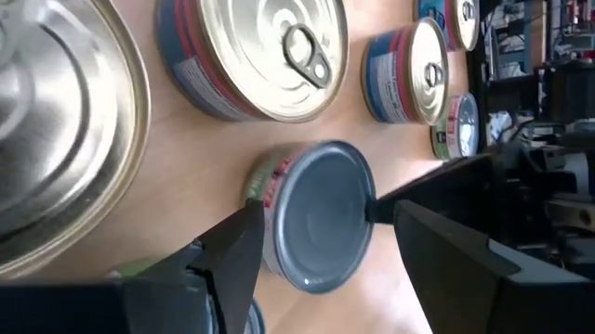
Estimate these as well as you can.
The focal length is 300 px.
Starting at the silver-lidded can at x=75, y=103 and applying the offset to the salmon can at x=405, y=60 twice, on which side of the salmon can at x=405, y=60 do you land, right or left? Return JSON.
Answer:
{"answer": "right"}
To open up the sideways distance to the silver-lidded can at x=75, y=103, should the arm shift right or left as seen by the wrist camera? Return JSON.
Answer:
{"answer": "right"}
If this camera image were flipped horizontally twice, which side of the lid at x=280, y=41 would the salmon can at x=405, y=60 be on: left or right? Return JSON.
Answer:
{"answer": "right"}
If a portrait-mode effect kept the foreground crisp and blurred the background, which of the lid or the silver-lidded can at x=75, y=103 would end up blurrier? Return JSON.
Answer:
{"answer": "the lid"}
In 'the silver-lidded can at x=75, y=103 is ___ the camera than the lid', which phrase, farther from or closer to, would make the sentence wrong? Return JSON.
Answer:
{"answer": "farther from"}
